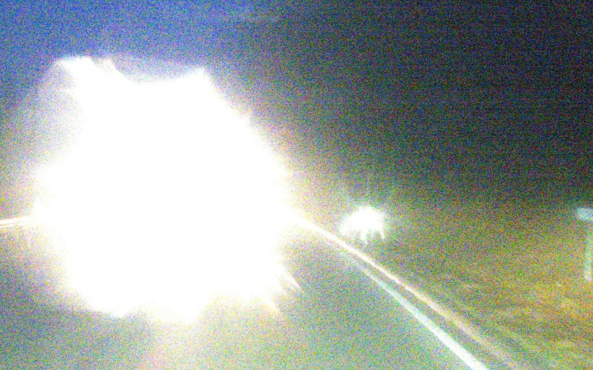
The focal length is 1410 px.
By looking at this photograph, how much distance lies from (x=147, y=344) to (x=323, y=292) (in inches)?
244

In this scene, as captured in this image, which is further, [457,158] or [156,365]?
[457,158]

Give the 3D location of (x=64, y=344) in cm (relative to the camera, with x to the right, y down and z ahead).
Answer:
(-218, 150, 1327)

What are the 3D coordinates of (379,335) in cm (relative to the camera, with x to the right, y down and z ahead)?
(83, 151, 1412)

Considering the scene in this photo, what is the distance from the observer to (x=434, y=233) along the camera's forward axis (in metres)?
34.7

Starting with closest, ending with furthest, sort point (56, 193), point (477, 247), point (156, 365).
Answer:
point (156, 365)
point (477, 247)
point (56, 193)

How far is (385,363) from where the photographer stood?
12.0 meters

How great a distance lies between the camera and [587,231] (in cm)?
1967

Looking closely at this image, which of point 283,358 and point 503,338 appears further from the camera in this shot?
point 503,338

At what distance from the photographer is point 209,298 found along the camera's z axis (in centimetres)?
1842

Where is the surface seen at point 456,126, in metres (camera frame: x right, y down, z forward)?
(5.69, -2.07, 50.16)

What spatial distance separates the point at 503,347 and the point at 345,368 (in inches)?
87.0

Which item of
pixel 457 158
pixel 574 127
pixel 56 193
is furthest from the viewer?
pixel 457 158

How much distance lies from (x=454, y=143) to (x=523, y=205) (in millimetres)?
22304

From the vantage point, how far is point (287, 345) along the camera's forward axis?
524 inches

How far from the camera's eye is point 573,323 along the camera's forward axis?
14474mm

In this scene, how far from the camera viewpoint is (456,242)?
1182 inches

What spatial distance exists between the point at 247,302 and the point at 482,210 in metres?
15.8

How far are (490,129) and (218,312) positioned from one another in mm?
30639

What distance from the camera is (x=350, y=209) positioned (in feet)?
128

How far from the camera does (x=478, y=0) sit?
41.6 metres

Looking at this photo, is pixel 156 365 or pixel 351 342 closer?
pixel 156 365

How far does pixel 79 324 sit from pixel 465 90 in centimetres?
3662
